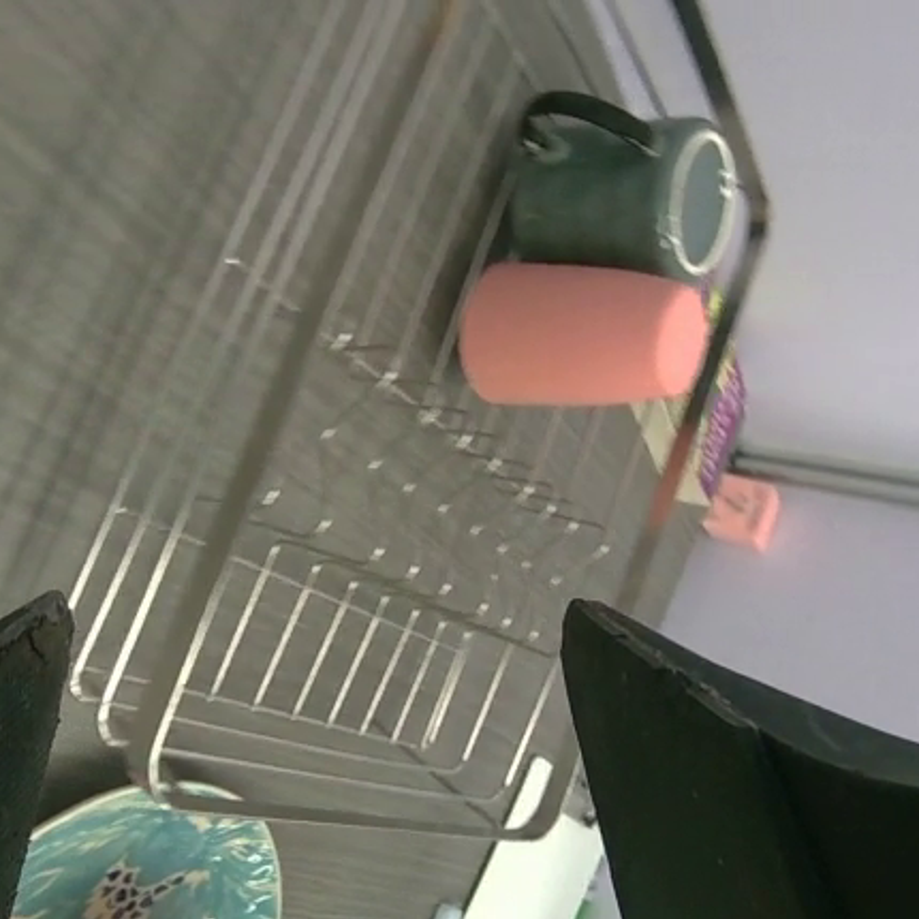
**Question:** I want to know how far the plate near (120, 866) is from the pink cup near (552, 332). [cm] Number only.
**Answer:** 32.5

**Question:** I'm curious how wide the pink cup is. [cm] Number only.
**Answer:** 6.8

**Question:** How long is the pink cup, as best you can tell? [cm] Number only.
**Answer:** 12.1

